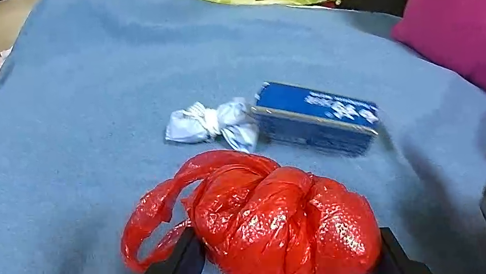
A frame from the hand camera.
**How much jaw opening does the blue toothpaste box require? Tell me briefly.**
I'd put it at 4 cm.

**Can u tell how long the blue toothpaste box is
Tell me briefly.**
It's about 9 cm long.

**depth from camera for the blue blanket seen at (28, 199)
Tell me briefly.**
19 cm or so.

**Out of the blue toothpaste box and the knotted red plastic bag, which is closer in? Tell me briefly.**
The knotted red plastic bag is the nearer one.

